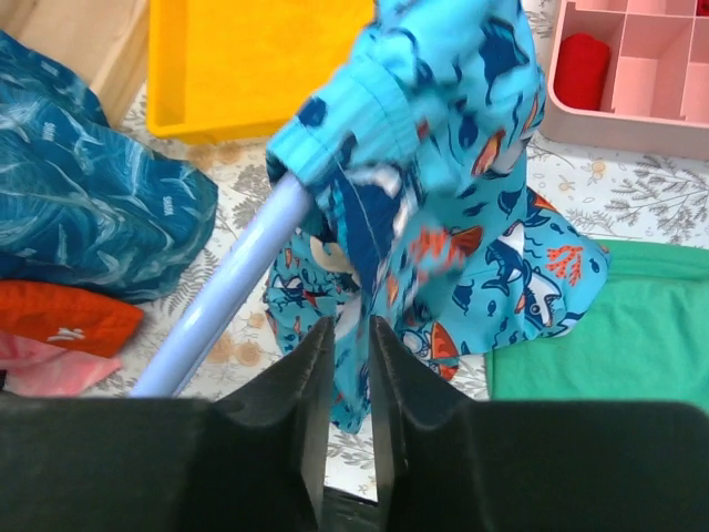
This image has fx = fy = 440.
Let me know how far beyond the point at (374,232) the point at (350,22) sits along the viewing direction. 39 cm.
Give me the depth of the point at (495,330). 42 cm.
What is the depth value of the point at (507,92)? 17 cm.
If you measured from the camera, would the point at (347,503) or the point at (306,119) be closer? The point at (306,119).
Using depth, how far is the point at (347,503) from the point at (495,330)? 25 cm.
